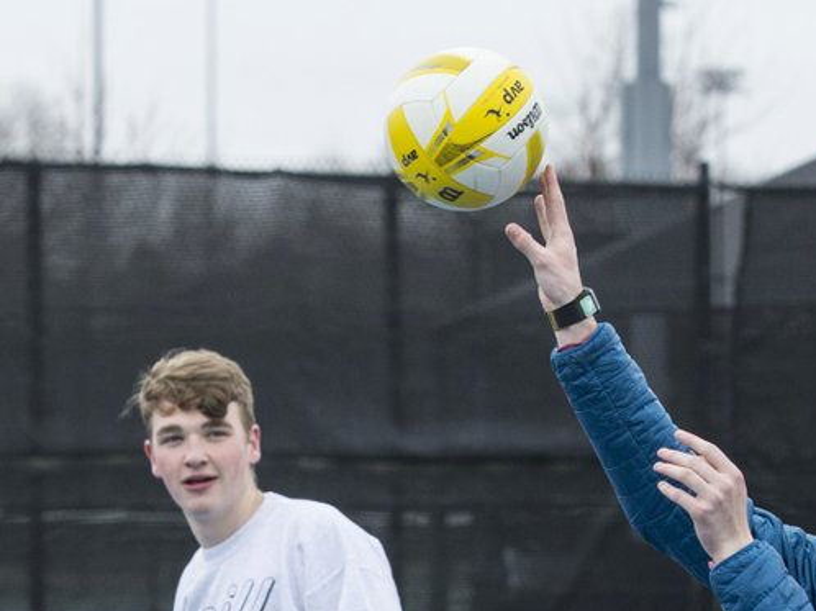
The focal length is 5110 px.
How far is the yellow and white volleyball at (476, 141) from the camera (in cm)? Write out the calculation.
Edges: (465, 49), (465, 212)
Actual size: about 27.1 cm
Apparent size = 212 - 49 = 163 px
Depth = focal length * actual size / apparent size = 5110 * 27.1 / 163 = 849.6 cm
